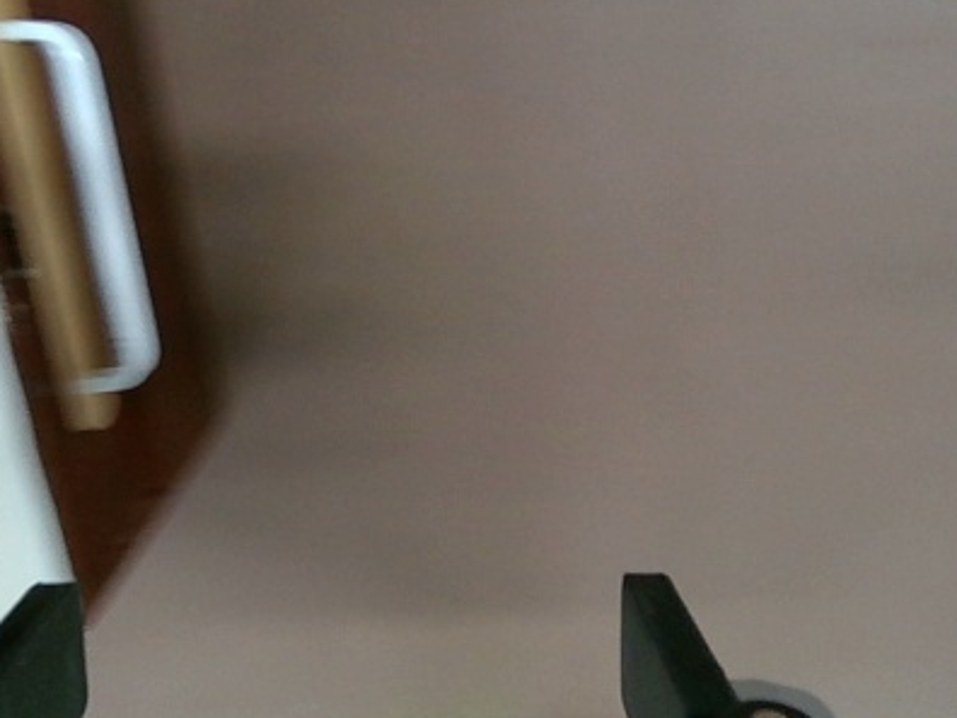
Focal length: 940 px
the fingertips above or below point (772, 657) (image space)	above
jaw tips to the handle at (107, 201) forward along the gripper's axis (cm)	25.3
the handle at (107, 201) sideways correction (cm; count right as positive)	-12.0
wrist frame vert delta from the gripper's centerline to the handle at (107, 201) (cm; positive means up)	+3.2
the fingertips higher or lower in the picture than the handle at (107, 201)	lower
